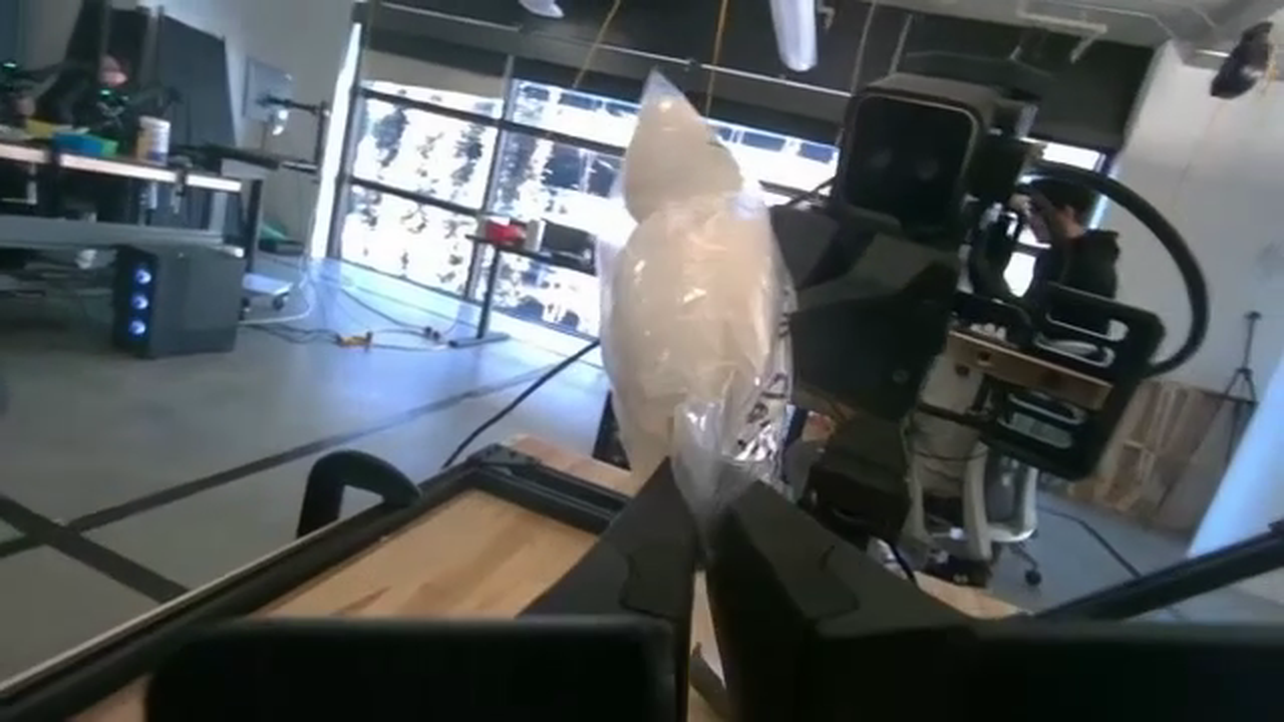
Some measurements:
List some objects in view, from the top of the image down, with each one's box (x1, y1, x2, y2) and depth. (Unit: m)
white bottle: [134, 116, 171, 164]; 3.032 m
black computer tower: [112, 247, 245, 359]; 2.993 m
black tripod: [1220, 311, 1262, 465]; 3.705 m

